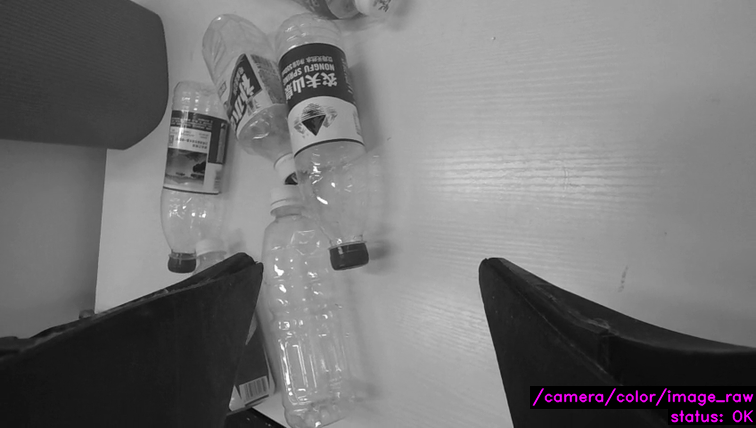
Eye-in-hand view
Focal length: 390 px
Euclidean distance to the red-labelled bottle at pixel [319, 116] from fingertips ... 0.196 metres.
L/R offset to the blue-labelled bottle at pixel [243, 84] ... Left by 0.124 metres.
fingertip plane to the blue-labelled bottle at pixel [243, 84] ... 0.245 metres.
